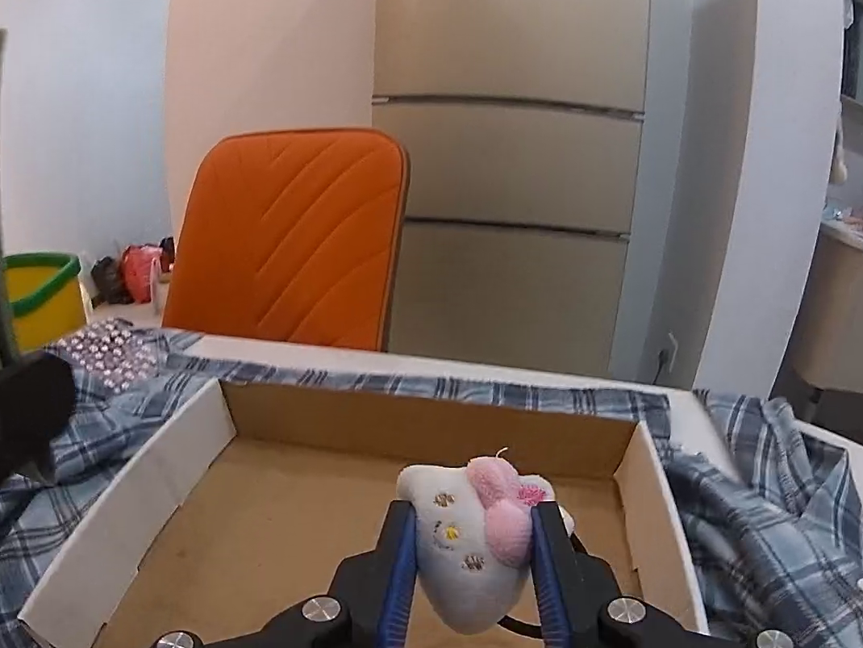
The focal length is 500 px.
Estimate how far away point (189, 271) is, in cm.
52.9
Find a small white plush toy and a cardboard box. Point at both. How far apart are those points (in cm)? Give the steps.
Small white plush toy: pixel (473, 511), depth ~ 12.0 cm
Cardboard box: pixel (235, 514), depth ~ 22.6 cm
Difference across the image ~ 12.6 cm
Depth difference = 22.6 - 12.0 = 10.6 cm
Distance = sqrt(difference across the image**2 + depth difference**2) = sqrt(12.6**2 + 10.6**2) = 16.5 cm
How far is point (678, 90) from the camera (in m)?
1.182
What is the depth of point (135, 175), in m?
2.346
